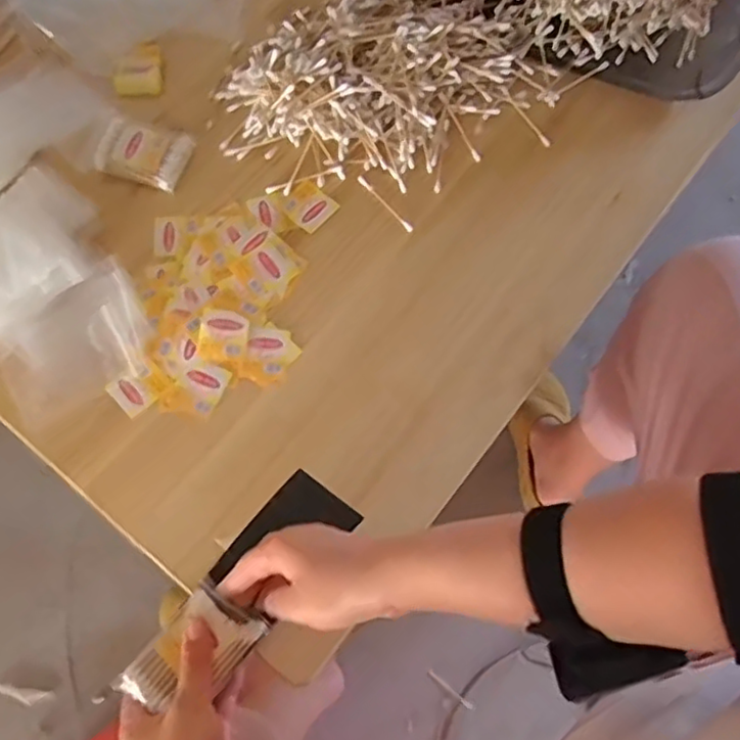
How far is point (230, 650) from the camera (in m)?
0.46
